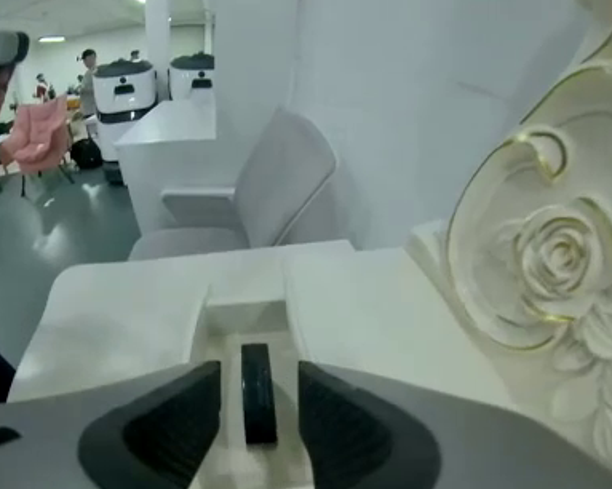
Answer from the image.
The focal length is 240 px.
The z-distance from the camera to the spot at pixel column 163, row 120 is 89.8 cm.
Measured in 3D, the distance from the spot at pixel column 174, row 248 to the spot at pixel column 379, row 67 is 81.2 cm.
The photo places the spot at pixel column 166, row 96 at a depth of 179.7 cm.
From where the picture was taken, the spot at pixel column 174, row 248 is about 79.6 cm away.
The direct distance between the spot at pixel column 163, row 120 and the spot at pixel column 166, row 96 works out to 137.2 cm.
The segment joining the spot at pixel column 104, row 334 and the spot at pixel column 251, row 133 has a length of 74.7 cm.
Relative to the camera, the spot at pixel column 104, row 334 sits at a depth of 19.2 cm.
